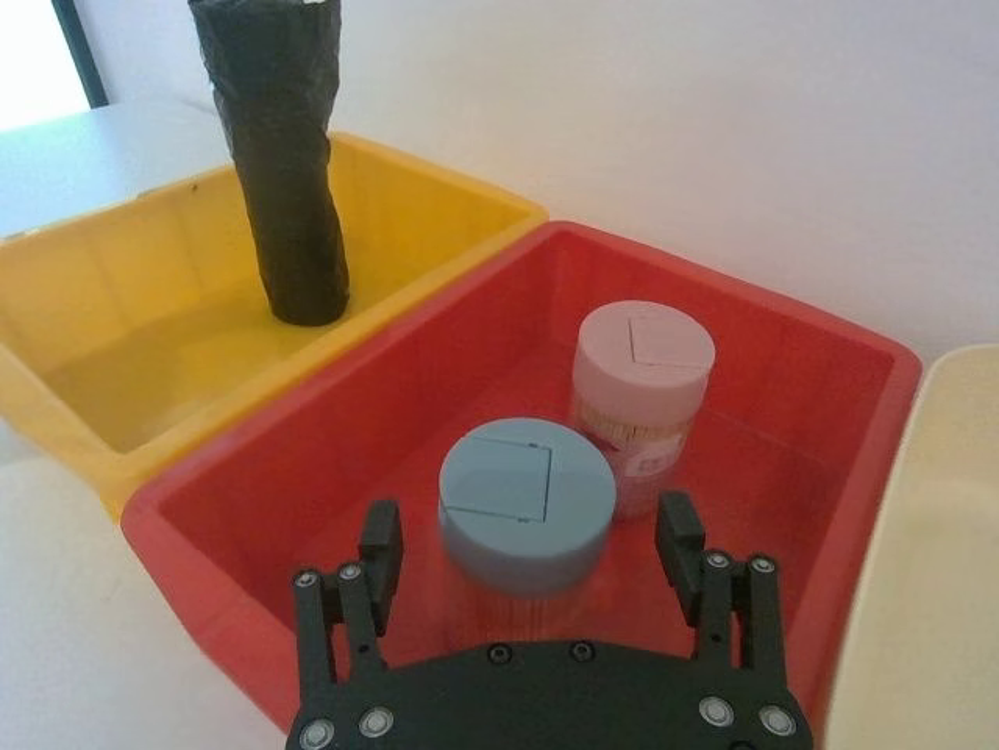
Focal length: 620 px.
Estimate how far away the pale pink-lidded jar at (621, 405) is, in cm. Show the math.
Real span: about 4.5 cm
Edges: (574, 392), (688, 425)
Span in pixels = sqrt((688 - 574)^2 + (425 - 392)^2) = 119 px
Distance from the camera = focal length * real span / span in pixels = 620 * 4.5 / 119 = 23.4 cm
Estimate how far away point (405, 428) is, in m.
0.283
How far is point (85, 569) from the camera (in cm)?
24.3
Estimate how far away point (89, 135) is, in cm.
56.9
